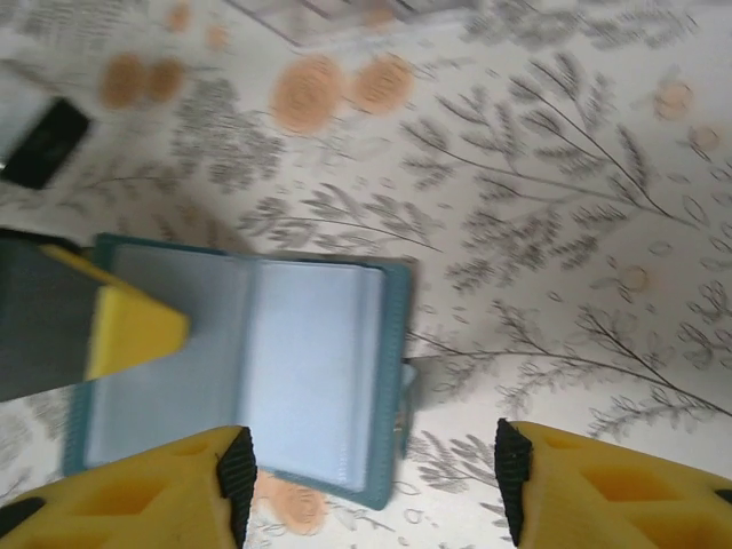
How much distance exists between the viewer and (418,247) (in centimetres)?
19.6

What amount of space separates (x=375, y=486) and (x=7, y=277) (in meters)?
0.159

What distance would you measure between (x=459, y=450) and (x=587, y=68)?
0.161 meters

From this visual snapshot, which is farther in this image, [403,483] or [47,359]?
[403,483]

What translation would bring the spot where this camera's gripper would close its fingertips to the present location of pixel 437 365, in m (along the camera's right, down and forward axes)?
(0.027, 0.003, 0.095)

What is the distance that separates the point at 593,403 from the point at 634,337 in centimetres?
2.8

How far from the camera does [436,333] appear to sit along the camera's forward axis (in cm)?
18.9

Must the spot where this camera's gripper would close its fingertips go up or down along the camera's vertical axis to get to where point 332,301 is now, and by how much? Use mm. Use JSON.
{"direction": "up", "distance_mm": 23}

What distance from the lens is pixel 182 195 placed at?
256 millimetres

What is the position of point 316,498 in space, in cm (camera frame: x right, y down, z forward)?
(-2.4, 10.3, 20.4)

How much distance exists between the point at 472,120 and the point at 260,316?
0.441ft

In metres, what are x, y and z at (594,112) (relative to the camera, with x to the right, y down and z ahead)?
(0.088, -0.063, 0.173)

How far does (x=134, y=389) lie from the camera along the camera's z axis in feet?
0.670

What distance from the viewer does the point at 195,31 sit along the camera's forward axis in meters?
0.266

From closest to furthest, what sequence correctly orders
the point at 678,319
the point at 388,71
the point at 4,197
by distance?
the point at 678,319 < the point at 388,71 < the point at 4,197

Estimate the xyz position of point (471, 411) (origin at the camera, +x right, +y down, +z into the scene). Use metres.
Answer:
(0.041, 0.056, 0.181)

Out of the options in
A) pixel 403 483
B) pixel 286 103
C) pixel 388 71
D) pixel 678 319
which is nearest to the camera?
pixel 678 319

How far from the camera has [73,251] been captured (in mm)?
210

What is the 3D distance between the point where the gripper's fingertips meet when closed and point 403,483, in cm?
11.0

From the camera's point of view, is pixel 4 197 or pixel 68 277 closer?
pixel 68 277

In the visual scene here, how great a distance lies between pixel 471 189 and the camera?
19.0 cm

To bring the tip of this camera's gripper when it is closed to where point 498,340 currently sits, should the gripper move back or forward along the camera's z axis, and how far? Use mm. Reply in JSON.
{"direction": "forward", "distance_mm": 86}

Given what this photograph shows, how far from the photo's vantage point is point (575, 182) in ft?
0.569

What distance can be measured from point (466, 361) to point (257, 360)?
101 millimetres

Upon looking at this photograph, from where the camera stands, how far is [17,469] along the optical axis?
0.292 m

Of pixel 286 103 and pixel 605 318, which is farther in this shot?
pixel 286 103
